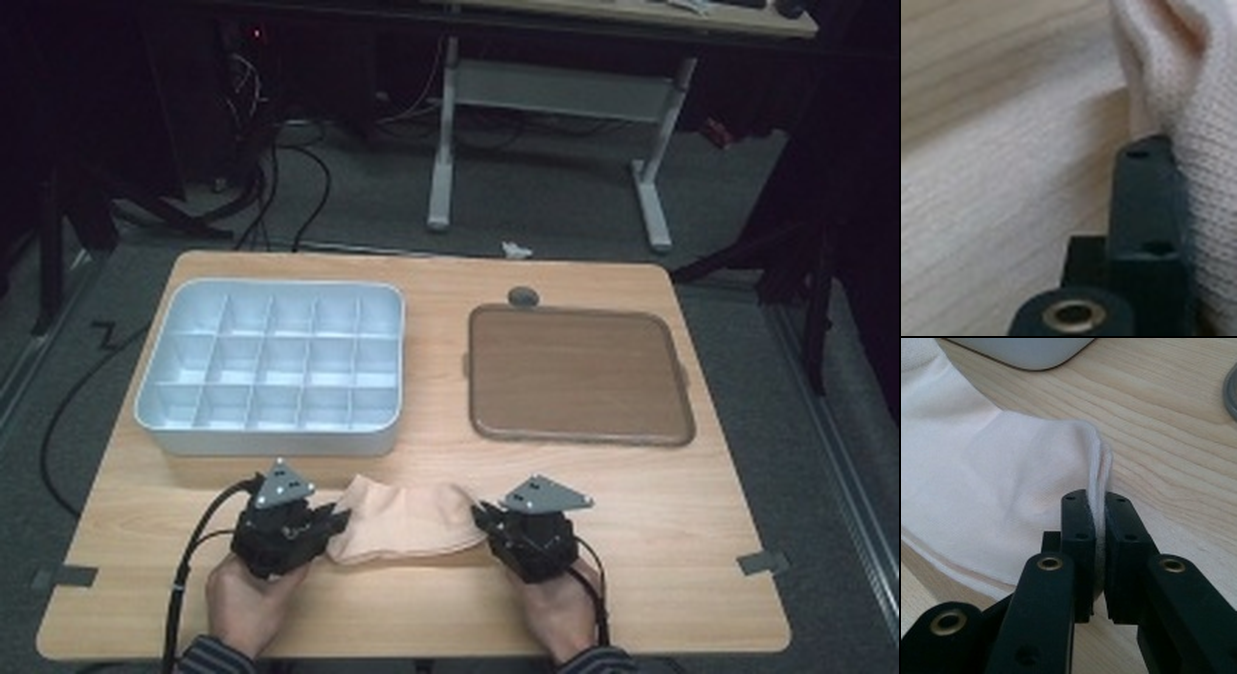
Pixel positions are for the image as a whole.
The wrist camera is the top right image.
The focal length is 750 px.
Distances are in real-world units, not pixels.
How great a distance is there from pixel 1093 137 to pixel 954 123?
0.026 meters

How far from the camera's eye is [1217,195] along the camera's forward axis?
9.2 cm

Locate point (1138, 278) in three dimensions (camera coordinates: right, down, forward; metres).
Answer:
(0.007, 0.011, 0.076)

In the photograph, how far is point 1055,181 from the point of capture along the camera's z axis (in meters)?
0.141

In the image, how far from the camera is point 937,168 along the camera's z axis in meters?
0.140

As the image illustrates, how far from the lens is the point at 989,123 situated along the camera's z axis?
0.145 metres

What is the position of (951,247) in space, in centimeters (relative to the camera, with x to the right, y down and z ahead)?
(-2.0, 1.4, 13.3)

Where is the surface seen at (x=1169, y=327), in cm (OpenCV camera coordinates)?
(1.0, 1.6, 7.7)

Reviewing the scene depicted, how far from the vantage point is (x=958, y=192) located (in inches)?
5.43

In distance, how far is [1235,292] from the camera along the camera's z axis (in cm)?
9.1

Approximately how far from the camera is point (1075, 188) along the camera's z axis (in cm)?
14.0

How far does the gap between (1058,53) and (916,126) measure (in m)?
0.033

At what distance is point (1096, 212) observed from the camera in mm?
138

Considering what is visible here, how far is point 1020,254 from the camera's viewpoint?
0.134 metres
